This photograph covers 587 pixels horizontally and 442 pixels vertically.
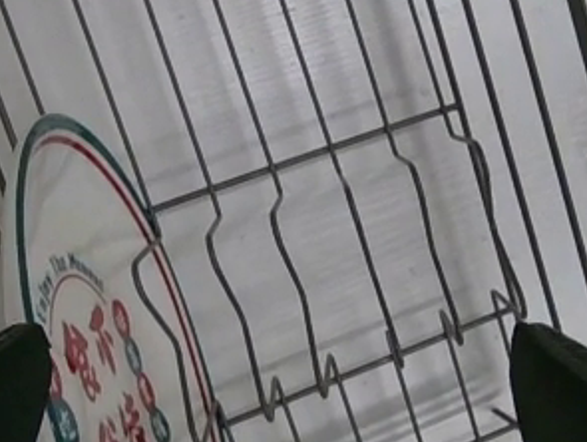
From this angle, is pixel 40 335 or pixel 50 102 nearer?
pixel 40 335

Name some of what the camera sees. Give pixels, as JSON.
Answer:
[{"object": "wire dish rack", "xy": [568, 6]}]

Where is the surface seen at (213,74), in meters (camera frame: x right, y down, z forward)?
(-0.039, -0.071, 0.384)

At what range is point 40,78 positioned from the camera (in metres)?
0.366

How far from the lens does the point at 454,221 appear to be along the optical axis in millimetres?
416

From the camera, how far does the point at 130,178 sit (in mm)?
375

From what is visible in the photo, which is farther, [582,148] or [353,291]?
[582,148]

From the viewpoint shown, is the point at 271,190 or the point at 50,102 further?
the point at 271,190

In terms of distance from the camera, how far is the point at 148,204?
1.228 feet

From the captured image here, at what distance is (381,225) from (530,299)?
0.097 m

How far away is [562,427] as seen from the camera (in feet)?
0.392

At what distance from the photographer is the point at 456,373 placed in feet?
1.372

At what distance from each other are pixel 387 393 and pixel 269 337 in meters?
0.071

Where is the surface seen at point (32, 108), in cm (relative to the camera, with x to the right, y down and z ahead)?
(-12.1, -5.2, 36.5)

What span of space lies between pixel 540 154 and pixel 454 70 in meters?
0.067

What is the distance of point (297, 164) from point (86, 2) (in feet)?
0.412

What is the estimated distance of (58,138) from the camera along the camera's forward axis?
265mm

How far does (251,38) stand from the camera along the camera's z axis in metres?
0.387
